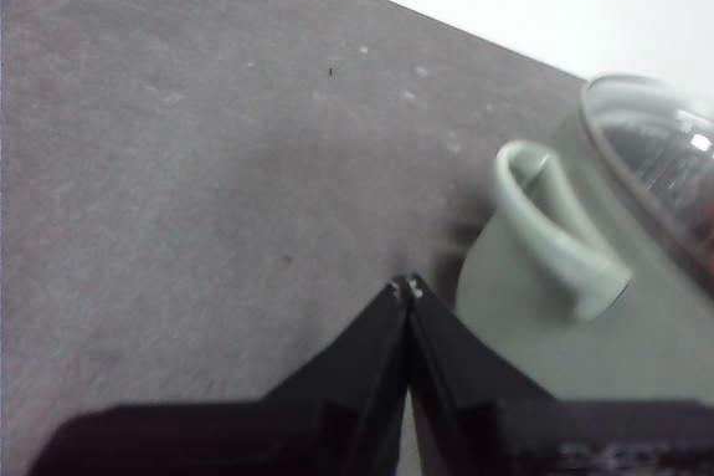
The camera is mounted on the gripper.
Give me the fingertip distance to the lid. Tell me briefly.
roughly 28 cm

